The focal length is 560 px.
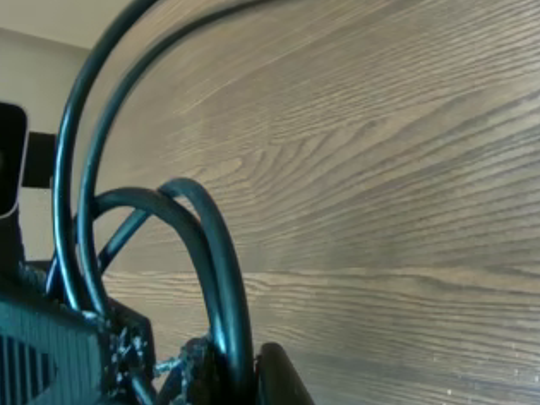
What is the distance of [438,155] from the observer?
40.6 cm

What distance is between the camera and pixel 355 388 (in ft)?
1.516

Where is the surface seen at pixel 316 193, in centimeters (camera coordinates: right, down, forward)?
(4.1, -0.9, 50.6)

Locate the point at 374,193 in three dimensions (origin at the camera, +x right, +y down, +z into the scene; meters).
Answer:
(0.084, -0.008, 0.452)

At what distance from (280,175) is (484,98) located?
0.220 m

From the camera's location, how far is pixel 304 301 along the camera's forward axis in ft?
1.684

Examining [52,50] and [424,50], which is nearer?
[424,50]

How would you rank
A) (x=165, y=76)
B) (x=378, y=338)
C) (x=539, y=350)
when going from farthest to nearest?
(x=165, y=76)
(x=378, y=338)
(x=539, y=350)

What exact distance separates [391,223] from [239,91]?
0.826 ft

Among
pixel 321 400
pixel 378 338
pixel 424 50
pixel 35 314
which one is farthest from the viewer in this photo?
pixel 321 400

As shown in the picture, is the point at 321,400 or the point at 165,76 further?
the point at 165,76

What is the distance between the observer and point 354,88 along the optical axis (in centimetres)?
47.4

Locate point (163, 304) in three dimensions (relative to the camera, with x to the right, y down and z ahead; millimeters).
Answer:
(-137, 130, 718)

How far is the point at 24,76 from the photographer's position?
92.1 cm

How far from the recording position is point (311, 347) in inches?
19.81

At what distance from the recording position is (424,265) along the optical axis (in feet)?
1.356

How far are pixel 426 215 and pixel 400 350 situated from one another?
104 mm

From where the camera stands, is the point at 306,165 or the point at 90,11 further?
the point at 90,11

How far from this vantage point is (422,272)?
16.32 inches

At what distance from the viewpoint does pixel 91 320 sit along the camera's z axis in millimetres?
129

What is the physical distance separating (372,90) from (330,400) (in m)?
0.263

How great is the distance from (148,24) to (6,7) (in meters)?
0.207
